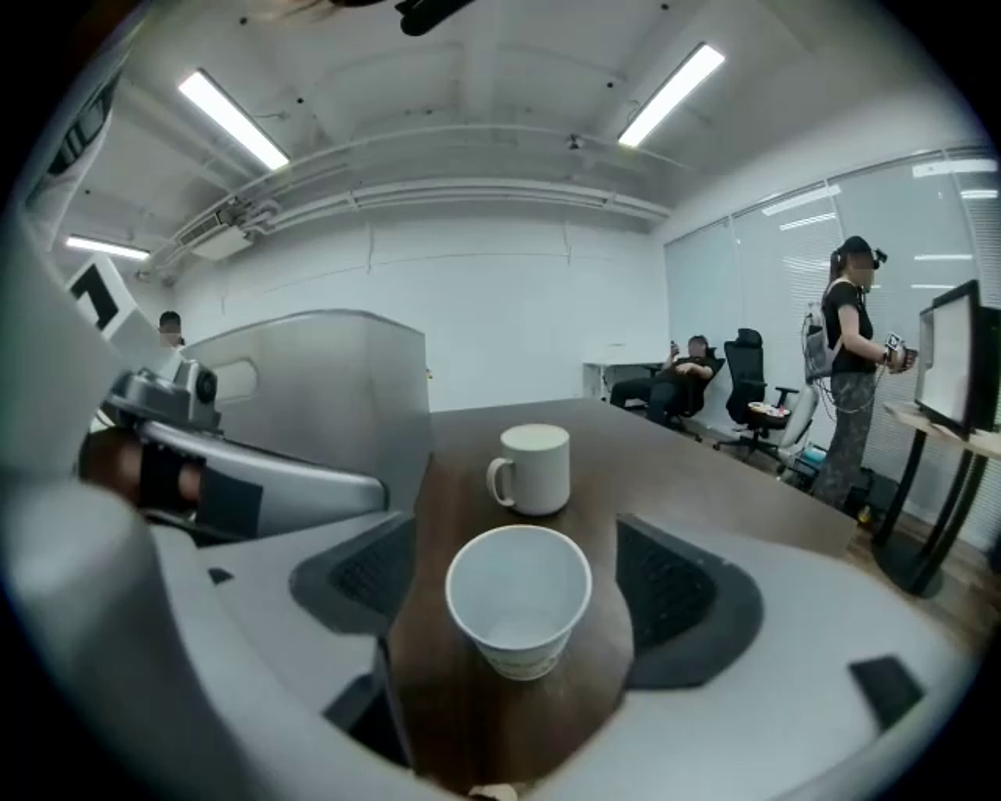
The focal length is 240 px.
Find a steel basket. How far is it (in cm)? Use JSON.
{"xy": [315, 390], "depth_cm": 15.0}
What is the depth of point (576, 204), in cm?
228.1
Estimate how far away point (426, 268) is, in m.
2.506
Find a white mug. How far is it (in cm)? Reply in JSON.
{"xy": [532, 466], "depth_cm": 25.5}
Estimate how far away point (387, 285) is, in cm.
246.2
